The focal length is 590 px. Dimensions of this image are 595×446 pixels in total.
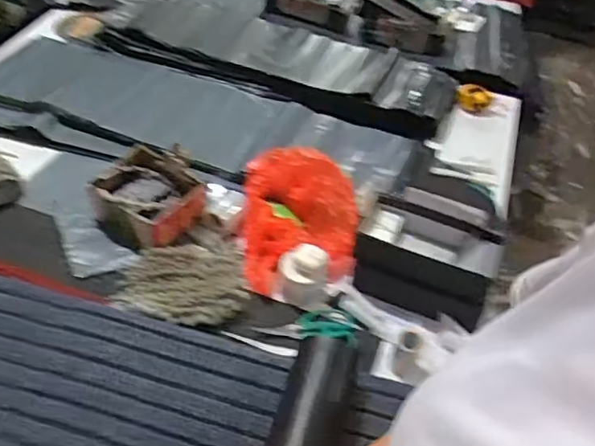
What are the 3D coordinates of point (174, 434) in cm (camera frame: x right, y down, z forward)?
(-14.4, 24.9, 67.8)

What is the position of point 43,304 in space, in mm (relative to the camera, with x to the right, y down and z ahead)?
(-351, 114, 806)

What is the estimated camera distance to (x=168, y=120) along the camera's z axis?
1.250 metres

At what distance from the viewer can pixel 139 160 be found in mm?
1022

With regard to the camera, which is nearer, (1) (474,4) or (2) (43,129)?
(2) (43,129)

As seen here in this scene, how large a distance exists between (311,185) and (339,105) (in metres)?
0.275

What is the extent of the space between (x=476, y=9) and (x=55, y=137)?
116.5cm

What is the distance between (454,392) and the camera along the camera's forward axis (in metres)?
0.319

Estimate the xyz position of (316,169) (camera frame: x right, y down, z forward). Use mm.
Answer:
(33, -91, 1027)

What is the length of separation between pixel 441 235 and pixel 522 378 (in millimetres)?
677

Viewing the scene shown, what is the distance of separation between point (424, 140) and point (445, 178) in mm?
133

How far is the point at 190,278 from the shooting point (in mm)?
901

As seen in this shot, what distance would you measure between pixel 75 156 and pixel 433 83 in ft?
2.527

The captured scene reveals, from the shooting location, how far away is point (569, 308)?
0.946 feet

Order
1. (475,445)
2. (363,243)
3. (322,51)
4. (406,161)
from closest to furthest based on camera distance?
(475,445) → (363,243) → (406,161) → (322,51)

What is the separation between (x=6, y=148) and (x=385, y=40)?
0.898 meters

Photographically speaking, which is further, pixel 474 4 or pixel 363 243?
pixel 474 4

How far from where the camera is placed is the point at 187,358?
2.478ft

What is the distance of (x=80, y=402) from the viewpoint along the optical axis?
697mm

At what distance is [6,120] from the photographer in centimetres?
114.0

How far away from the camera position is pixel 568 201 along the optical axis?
7.443 feet

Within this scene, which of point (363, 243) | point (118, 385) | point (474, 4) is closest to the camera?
point (118, 385)

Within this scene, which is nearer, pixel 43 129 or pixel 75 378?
pixel 75 378
